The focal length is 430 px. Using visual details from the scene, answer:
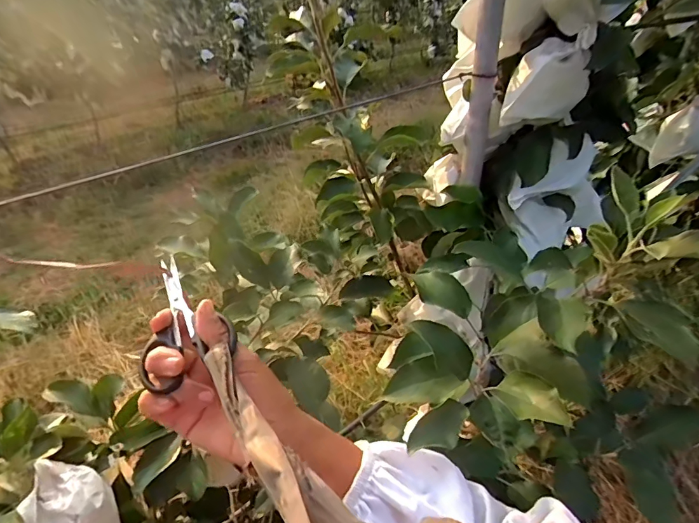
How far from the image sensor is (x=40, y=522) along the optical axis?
0.331 m

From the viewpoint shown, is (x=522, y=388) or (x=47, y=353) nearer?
(x=522, y=388)

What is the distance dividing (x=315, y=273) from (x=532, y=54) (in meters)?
0.398

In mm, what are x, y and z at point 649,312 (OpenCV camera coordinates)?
(212, 36, 303)

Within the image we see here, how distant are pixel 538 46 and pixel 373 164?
0.972 feet

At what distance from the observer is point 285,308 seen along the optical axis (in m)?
0.488

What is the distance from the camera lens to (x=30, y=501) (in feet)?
1.075

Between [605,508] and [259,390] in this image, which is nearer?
[259,390]

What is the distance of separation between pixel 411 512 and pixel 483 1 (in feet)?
1.622

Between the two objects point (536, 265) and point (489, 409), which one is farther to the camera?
point (489, 409)

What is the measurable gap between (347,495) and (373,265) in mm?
479

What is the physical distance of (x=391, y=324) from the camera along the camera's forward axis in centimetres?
75.9

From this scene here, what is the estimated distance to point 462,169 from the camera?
57.8 cm

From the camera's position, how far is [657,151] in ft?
3.105

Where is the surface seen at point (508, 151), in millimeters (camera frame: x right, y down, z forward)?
(207, -144, 559)

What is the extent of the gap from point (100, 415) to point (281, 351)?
19.5cm

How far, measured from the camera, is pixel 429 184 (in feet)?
2.211

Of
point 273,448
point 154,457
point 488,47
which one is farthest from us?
point 488,47

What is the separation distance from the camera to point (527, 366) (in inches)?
15.47

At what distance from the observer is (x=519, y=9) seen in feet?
1.638

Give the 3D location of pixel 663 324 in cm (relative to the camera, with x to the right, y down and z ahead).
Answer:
(21.6, 4.3, 29.4)

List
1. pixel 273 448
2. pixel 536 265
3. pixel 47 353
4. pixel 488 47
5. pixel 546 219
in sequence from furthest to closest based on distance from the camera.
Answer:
pixel 47 353 → pixel 546 219 → pixel 488 47 → pixel 536 265 → pixel 273 448

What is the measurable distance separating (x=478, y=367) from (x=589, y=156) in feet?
0.995
